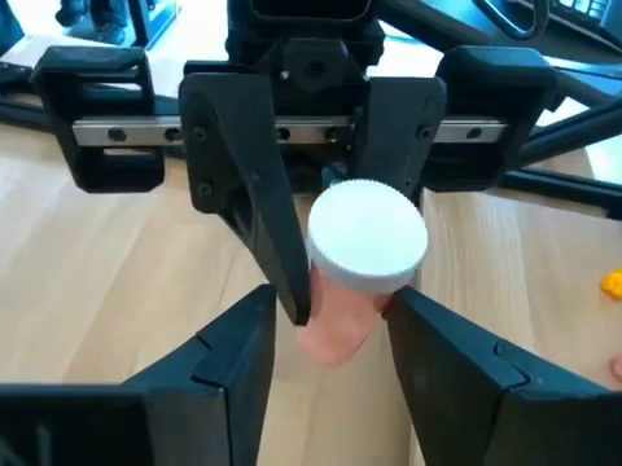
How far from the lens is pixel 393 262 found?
0.091 metres

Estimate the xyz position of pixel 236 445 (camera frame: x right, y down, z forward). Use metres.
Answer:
(-0.012, 0.034, 0.065)

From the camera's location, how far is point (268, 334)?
0.298 ft

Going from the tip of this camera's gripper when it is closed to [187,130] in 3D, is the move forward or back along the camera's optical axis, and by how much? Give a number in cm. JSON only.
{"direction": "forward", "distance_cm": 3.5}

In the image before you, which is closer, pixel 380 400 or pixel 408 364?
pixel 408 364

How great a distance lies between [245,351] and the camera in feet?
0.227

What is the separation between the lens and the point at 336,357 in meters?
0.130

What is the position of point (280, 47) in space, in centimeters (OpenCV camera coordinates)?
(-1.1, -6.8, 15.4)

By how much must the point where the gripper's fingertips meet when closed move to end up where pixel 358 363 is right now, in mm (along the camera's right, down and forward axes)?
(31, 82, 221)

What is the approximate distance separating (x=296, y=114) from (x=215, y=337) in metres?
0.115

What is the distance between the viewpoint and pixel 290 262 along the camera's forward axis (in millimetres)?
120

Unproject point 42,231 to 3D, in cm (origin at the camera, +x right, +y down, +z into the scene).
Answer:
(-24.2, -0.2, 36.6)

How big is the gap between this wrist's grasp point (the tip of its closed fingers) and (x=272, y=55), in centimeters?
9.9

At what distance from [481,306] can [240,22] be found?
27.2 centimetres

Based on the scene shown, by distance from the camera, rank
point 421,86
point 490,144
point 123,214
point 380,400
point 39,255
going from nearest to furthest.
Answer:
1. point 421,86
2. point 490,144
3. point 380,400
4. point 39,255
5. point 123,214

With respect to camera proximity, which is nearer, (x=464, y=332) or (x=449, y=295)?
(x=464, y=332)

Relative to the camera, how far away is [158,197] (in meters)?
0.402

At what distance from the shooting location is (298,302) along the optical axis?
116mm

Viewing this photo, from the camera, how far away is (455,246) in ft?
1.183

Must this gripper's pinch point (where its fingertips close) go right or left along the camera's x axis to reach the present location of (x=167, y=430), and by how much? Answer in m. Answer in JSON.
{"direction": "left", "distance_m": 0.019}

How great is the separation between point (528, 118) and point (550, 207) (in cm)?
25.6

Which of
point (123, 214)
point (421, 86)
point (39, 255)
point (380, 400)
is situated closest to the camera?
point (421, 86)

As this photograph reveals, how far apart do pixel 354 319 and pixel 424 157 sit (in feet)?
0.228

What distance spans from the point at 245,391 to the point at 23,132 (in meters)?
0.486

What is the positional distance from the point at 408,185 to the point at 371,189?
0.044m

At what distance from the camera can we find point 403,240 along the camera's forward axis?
94mm

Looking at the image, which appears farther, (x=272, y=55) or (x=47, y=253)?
(x=47, y=253)
